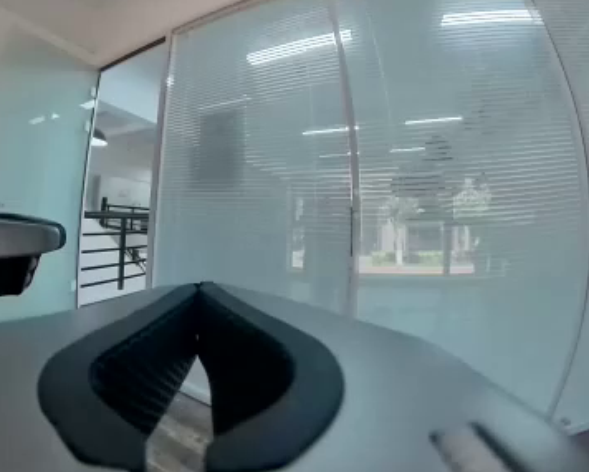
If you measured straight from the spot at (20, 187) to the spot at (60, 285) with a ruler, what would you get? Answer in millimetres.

797

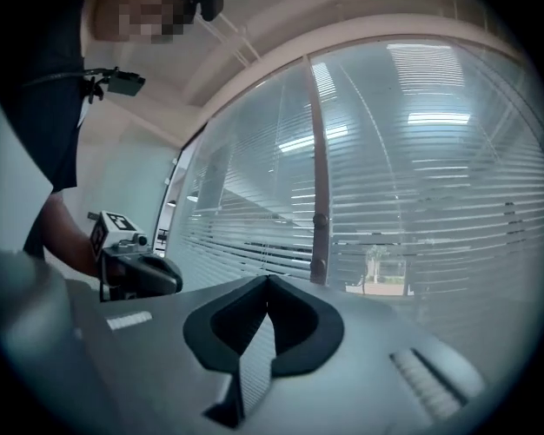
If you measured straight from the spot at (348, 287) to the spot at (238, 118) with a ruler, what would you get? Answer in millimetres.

949

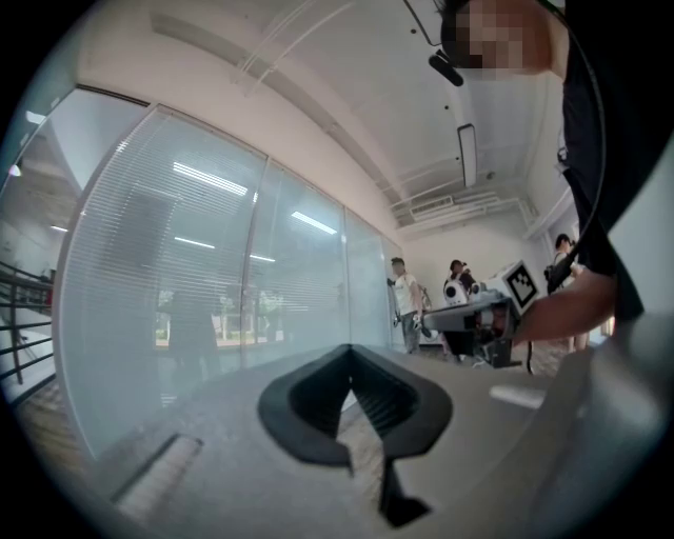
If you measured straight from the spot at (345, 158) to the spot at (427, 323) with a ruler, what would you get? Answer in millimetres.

2829

